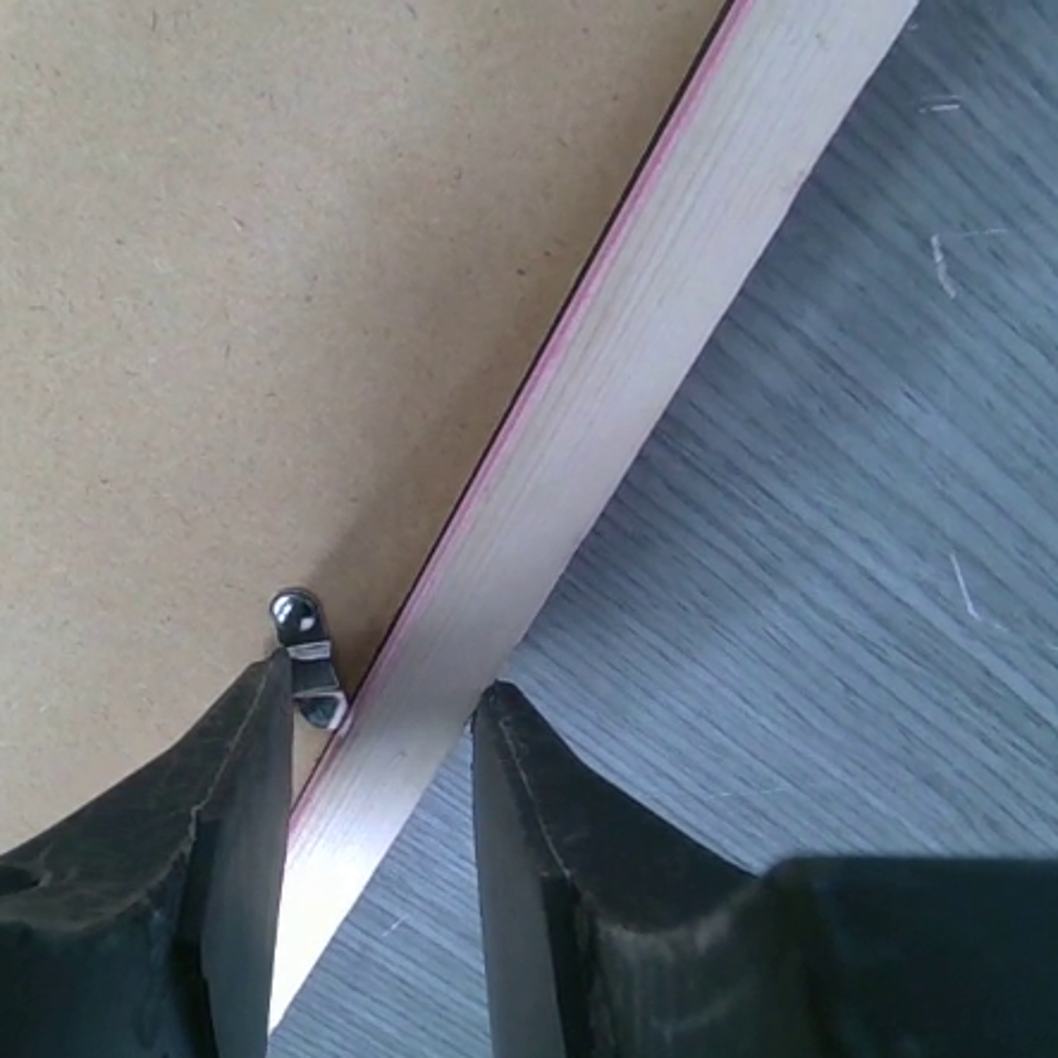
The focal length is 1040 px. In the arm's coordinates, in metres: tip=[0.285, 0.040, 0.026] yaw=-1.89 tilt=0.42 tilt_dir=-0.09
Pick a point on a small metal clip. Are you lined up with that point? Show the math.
Small metal clip: pixel (297, 610)
Going straight down, the gripper lands at: (383, 693)
Gap right in the image ≈ -0.012 m
Gap up in the image ≈ 0.012 m
Image right, in the arm's axes = (cos(yaw), sin(yaw)) = (cos(-1.89), sin(-1.89)) = (-0.314, -0.949)
Image up, in the arm's axes = (-sin(yaw), cos(yaw)) = (0.949, -0.314)
Move = gap right × image right + gap up × image up = -0.012 × (-0.314, -0.949) + 0.012 × (0.949, -0.314) = (0.015, 0.008) m
Target = tip + move = (0.285, 0.040) + (0.015, 0.008) = (0.300, 0.048) m
Length of the move = √(0.015² + 0.008²) = 0.017 m
Lined up (within 0.02 m)? 0.017 < 0.02, so yes
